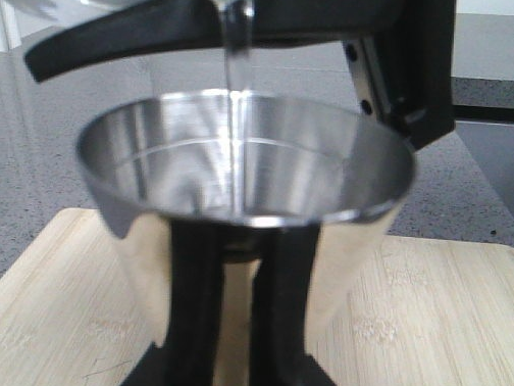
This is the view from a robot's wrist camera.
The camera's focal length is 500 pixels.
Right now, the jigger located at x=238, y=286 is 2.4 inches from the gripper tips.
